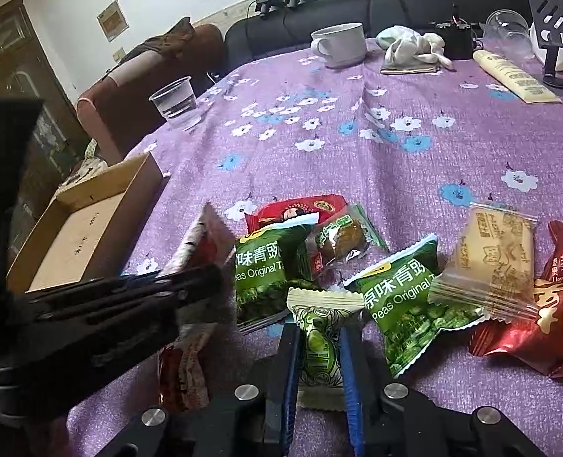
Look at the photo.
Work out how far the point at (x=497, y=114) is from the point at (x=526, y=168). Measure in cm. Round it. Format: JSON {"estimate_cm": 9}
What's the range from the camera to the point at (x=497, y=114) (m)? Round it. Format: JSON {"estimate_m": 0.22}
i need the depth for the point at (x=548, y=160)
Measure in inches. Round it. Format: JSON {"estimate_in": 6}
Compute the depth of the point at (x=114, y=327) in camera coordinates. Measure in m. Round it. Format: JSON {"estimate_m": 0.08}
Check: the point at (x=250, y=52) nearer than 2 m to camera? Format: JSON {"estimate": true}
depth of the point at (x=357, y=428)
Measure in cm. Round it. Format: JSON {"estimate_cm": 6}
